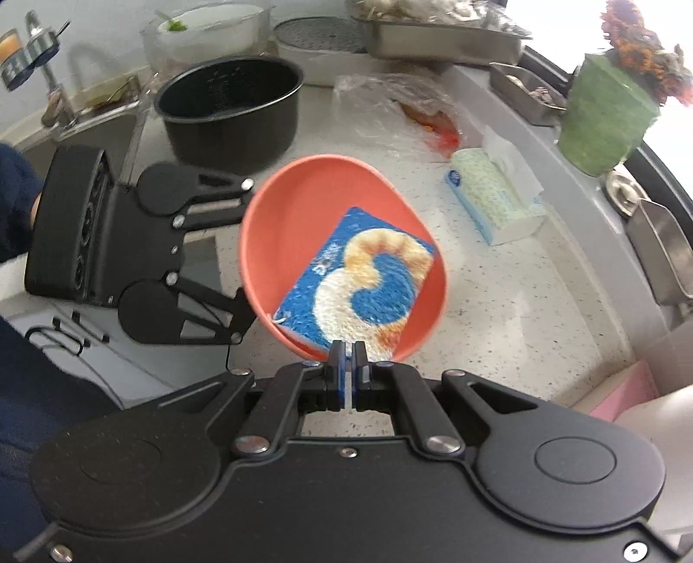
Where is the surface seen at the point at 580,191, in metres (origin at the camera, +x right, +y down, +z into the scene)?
(0.303, -0.104, 0.330)

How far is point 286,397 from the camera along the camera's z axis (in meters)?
0.076

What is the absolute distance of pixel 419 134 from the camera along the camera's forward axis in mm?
497

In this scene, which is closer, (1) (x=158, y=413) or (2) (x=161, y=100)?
(1) (x=158, y=413)

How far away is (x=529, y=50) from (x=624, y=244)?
49.7 centimetres

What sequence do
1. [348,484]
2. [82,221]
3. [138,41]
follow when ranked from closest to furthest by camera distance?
[348,484]
[82,221]
[138,41]

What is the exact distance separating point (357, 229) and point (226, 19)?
676mm

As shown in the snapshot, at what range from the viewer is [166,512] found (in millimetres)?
34

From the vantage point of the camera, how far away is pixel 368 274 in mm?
193

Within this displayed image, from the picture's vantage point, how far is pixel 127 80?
0.520 meters

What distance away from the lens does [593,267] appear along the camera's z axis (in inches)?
13.09

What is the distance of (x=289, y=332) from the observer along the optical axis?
6.73 inches

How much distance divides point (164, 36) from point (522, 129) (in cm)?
62.4

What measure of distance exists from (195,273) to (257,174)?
171 mm

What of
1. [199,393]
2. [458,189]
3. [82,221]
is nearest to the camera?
[199,393]

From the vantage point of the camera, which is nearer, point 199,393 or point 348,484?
point 348,484

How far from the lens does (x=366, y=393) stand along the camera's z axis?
0.099 m

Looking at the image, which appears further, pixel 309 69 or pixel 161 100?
pixel 309 69

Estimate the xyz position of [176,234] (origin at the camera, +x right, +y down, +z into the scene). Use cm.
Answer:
(-11.5, -2.5, 19.7)

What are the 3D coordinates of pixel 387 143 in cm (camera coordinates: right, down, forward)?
(6.4, -20.2, 47.7)

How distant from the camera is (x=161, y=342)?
0.586ft

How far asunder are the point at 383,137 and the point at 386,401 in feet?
1.493

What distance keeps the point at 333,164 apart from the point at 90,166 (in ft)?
0.506
